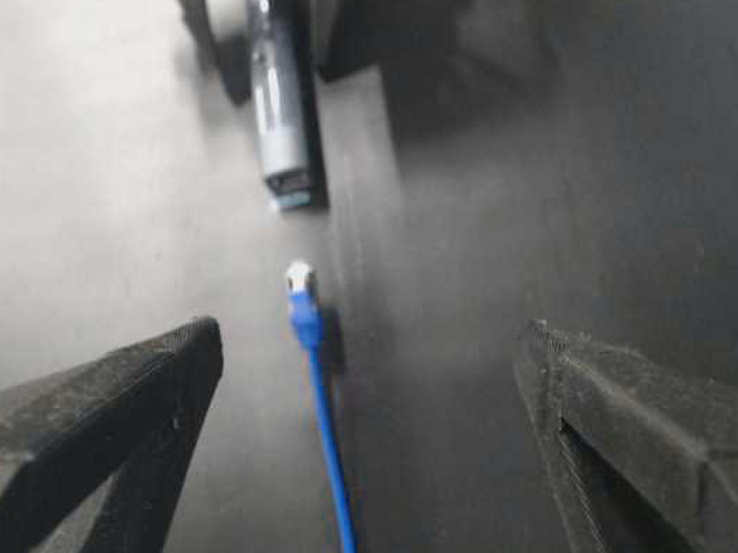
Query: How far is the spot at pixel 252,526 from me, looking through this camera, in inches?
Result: 13.7 inches
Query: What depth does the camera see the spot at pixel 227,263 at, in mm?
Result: 404 millimeters
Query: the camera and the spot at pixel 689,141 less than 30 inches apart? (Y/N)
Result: Y
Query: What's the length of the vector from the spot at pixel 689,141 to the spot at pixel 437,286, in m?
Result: 0.123 meters
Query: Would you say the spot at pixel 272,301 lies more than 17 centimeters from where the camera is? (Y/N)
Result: Y
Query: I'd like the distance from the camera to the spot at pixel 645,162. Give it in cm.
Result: 38.8 centimeters
